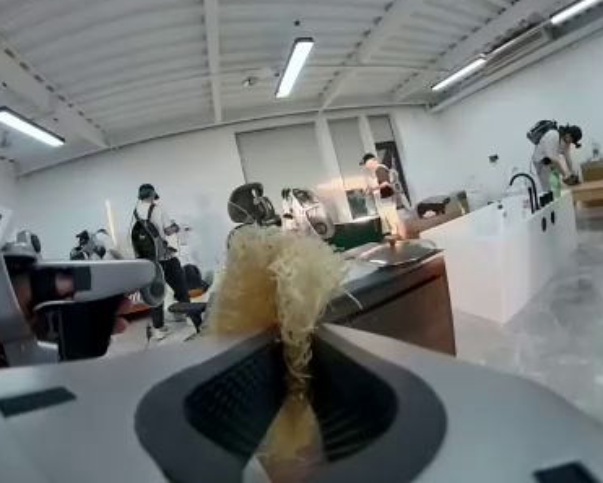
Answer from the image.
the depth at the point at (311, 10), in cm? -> approx. 177.2 centimetres
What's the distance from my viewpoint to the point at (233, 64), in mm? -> approx. 2418 millimetres
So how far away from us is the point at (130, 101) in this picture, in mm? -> approx. 2524 millimetres
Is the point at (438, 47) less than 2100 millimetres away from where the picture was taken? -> no
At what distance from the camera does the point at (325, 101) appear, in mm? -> approx. 3865 millimetres
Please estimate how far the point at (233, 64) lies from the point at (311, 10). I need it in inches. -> approx. 44.9 inches
